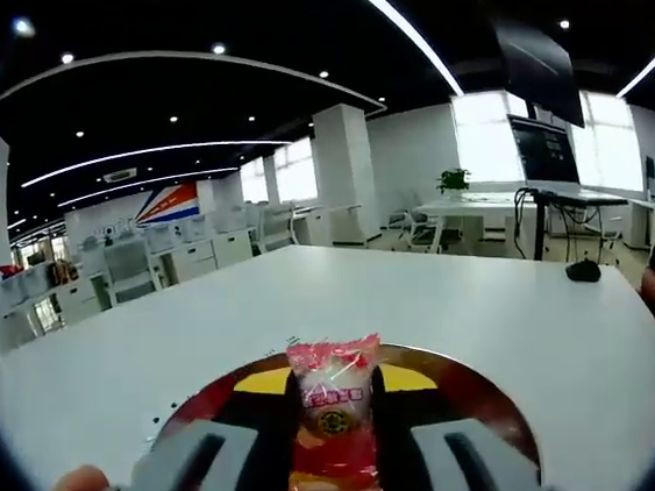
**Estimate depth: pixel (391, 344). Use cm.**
16.3 cm.

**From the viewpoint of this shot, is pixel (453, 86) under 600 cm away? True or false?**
True

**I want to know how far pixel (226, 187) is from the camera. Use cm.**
Looks like 583.9 cm.

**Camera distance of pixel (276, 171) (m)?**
5.805 m.

